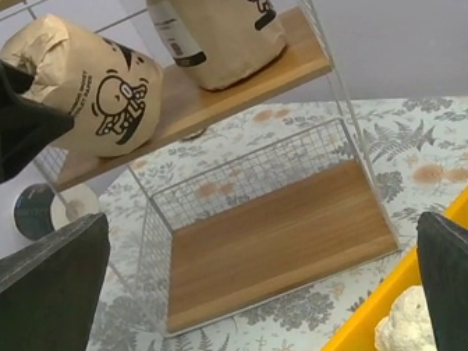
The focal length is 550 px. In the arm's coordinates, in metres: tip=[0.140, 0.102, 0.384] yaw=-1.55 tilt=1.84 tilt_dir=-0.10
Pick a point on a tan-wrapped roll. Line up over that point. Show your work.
Tan-wrapped roll: pixel (91, 78)
Going straight down, the gripper lands: below the picture
Error right in the picture ≈ -0.167 m
Error up in the picture ≈ 0.294 m
Picture right, in the arm's axes = (cos(yaw), sin(yaw)) = (cos(-1.55), sin(-1.55)) = (0.021, -1.000)
Picture up, in the arm's axes = (-sin(yaw), cos(yaw)) = (1.000, 0.021)
Move = error right × picture right + error up × picture up = -0.167 × (0.021, -1.000) + 0.294 × (1.000, 0.021) = (0.290, 0.173) m
Target = tip + move = (0.140, 0.102) + (0.290, 0.173) = (0.430, 0.275) m
Distance to move = √(0.290² + 0.173²) = 0.338 m
Lined up before moving (within 0.02 m)? 0.338 ≥ 0.02, so no
